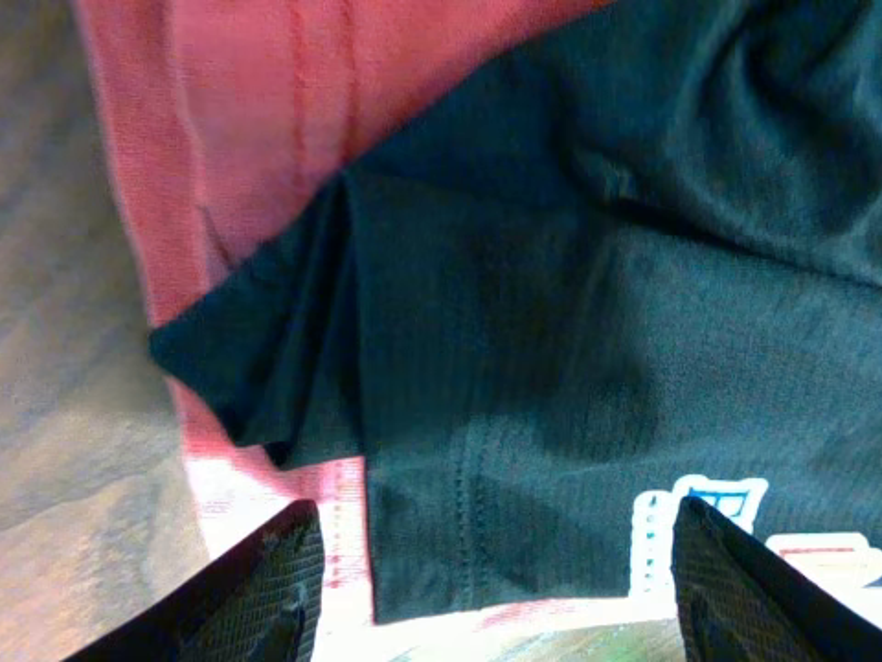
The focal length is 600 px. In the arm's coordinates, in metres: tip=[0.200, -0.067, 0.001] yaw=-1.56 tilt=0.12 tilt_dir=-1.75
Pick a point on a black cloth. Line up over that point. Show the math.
Black cloth: pixel (702, 256)
Going straight down, the gripper lands at: (489, 521)
Error right in the picture ≈ 0.028 m
Error up in the picture ≈ 0.048 m
Picture right, in the arm's axes = (cos(yaw), sin(yaw)) = (cos(-1.56), sin(-1.56)) = (0.011, -1.000)
Picture up, in the arm's axes = (-sin(yaw), cos(yaw)) = (1.000, 0.011)
Move = error right × picture right + error up × picture up = 0.028 × (0.011, -1.000) + 0.048 × (1.000, 0.011) = (0.048, -0.027) m
Target = tip + move = (0.200, -0.067) + (0.048, -0.027) = (0.248, -0.094) m
Length of the move = √(0.048² + (-0.027)²) = 0.055 m
Lined up already (within 0.02 m)? 0.055 ≥ 0.02, so no
